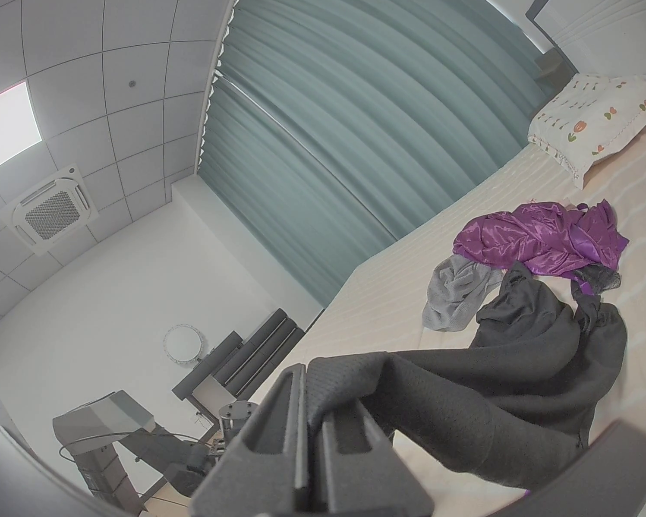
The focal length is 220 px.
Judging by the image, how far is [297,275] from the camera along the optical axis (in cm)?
307.5

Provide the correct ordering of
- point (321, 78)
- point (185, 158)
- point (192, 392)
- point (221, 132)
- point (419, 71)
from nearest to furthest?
point (419, 71)
point (321, 78)
point (192, 392)
point (221, 132)
point (185, 158)

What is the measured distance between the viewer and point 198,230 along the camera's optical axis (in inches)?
113.40

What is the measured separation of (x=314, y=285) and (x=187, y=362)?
1.921m

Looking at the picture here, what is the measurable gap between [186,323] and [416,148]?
10.132 feet

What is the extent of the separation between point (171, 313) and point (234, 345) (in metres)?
0.962

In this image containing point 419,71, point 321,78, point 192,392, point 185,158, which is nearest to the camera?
point 419,71

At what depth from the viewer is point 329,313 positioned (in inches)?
55.80

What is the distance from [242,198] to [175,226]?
117.3cm

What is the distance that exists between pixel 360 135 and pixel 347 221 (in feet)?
2.617

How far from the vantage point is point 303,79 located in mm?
1475

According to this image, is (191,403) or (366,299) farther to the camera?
(191,403)

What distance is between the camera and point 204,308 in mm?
2680

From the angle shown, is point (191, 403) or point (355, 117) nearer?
point (355, 117)

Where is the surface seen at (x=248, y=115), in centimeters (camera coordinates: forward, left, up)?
(193.2, 73.4, 145.0)

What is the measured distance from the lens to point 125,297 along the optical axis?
2222mm

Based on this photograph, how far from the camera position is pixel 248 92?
1.772 meters

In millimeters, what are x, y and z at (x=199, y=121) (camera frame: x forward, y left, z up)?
(2254, 1520, 1706)

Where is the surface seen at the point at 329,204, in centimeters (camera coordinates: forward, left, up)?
(210.0, -6.1, 51.4)

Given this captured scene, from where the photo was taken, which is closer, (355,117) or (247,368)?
(355,117)

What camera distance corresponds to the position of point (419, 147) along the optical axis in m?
1.392

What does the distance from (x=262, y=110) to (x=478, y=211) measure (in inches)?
77.79

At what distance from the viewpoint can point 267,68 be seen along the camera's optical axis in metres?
1.536
